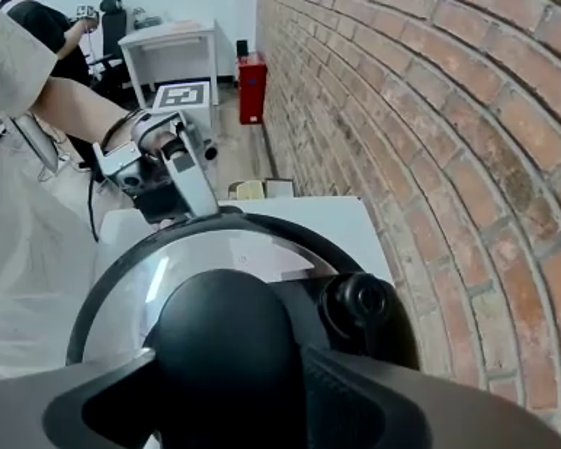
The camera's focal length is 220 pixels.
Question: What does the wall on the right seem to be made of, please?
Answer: It seems to be made of reddish-brown bricks with grey mortar.

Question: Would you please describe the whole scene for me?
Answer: Black gripper parts fill the bottom of the view, in front of a clear, round lid with a dark rim near a white surface. An arm reaches in from the left with a hand-held device, and a brick wall curves along the right. Further back there are a white table, a red box-like object, a black-and-white square marker and another person in dark clothes.

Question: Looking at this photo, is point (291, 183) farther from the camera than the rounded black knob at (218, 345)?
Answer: Yes

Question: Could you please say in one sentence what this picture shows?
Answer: It is a wide-angle view past black gripper parts of a round, clear lid with a dark rim, with a person's arm and a hand-held device beside it in an indoor room.

